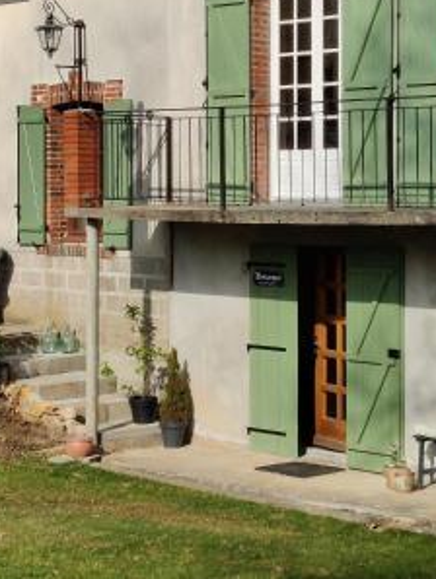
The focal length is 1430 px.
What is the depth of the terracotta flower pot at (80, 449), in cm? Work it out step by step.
Edges: (64, 448), (96, 448)
Physical size ≈ 30.2 cm
Size in the image = 96 − 64 = 32 px
Distance = focal length × physical size / size in the image = 1430 × 30.2 / 32 = 1349.6 cm
